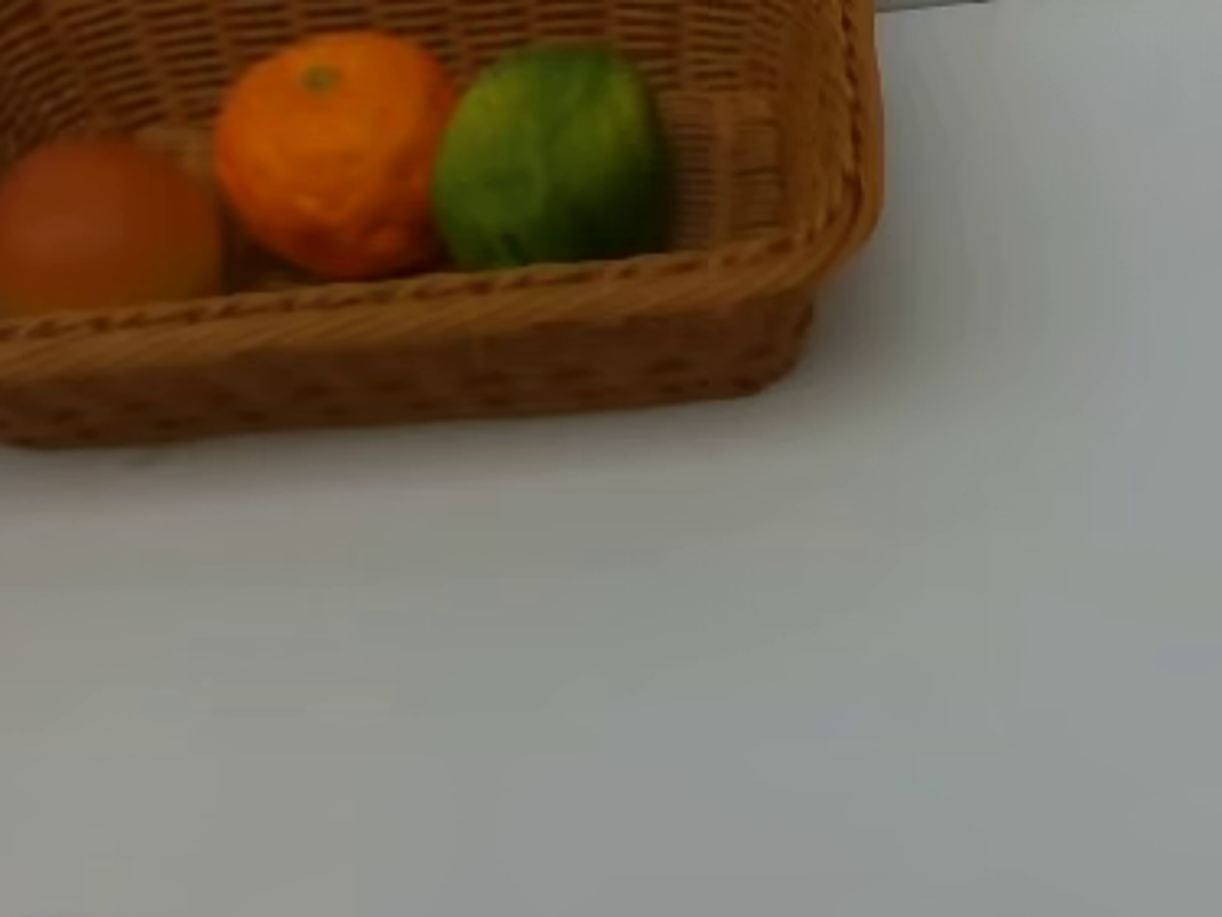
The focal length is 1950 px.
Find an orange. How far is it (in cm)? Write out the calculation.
Pixel: (326, 138)
Edges: (216, 156), (433, 156)
Apparent size = 433 - 216 = 217 px
Real size ≈ 6.2 cm
Distance = focal length · real size / apparent size = 1950 · 6.2 / 217 = 55.7 cm
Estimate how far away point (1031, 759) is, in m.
0.45
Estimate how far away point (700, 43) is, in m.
0.63
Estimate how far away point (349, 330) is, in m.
0.48
